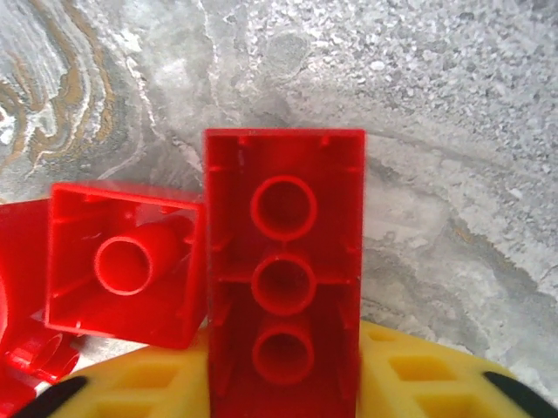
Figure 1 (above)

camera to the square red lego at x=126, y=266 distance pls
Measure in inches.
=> 3.0
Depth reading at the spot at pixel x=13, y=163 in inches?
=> 3.7
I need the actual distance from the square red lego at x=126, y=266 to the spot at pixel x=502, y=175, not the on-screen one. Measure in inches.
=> 3.7
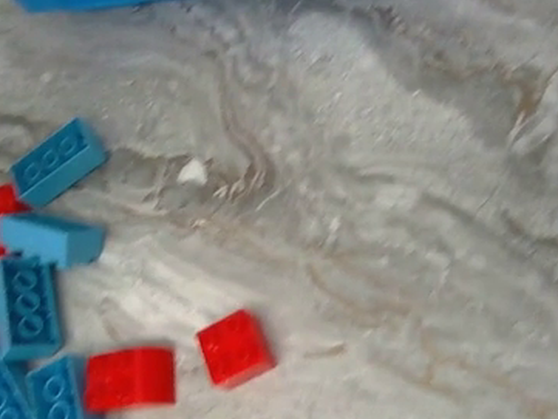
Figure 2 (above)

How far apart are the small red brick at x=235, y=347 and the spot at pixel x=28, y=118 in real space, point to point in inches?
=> 10.9
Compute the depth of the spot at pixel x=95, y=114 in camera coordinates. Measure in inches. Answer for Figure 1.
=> 3.6
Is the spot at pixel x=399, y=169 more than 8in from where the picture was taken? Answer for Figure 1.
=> No
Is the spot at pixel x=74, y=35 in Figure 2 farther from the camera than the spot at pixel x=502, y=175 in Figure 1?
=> Yes
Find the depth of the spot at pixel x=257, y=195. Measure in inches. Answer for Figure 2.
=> 14.4
